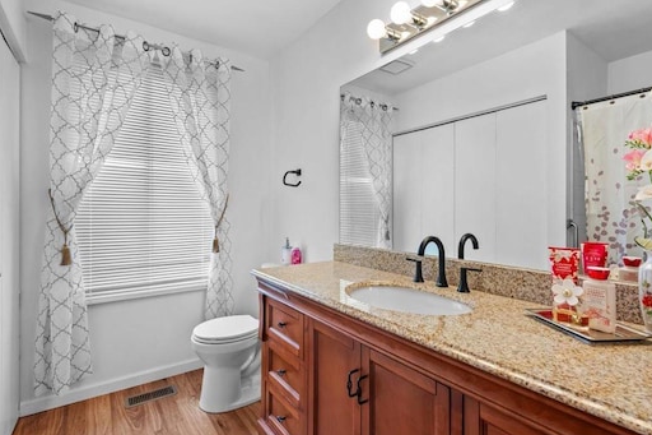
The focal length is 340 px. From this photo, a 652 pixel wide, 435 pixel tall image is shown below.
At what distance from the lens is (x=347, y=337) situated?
121cm

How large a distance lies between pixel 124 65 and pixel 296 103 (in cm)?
122

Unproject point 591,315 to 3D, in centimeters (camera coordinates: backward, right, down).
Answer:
(-93, 70, 26)

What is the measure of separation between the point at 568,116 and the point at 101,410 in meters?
2.87

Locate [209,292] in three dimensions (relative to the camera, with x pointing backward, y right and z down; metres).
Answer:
(-2.67, -0.91, 0.58)

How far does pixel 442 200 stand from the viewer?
1585 mm

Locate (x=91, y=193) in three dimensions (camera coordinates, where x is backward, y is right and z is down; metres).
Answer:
(-2.25, -1.58, -0.17)

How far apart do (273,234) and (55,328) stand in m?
1.57

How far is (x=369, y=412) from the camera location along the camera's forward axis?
1.13 meters

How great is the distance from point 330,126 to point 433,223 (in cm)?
104

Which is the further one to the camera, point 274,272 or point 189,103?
point 189,103

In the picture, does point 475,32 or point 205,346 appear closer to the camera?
point 475,32

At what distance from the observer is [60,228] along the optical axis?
2105mm

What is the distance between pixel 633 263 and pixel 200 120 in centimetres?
261

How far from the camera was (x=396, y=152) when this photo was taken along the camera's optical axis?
1.79 m

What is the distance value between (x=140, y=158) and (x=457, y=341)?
7.85 ft

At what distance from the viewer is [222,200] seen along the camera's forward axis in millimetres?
2690

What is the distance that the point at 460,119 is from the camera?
59.1 inches

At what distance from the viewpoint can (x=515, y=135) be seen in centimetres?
132

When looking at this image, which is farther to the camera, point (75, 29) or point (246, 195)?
point (246, 195)

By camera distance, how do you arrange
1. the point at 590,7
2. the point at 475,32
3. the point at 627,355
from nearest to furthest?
the point at 627,355 → the point at 590,7 → the point at 475,32

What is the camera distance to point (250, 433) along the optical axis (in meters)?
1.93

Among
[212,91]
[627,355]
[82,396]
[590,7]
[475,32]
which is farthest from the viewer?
[212,91]
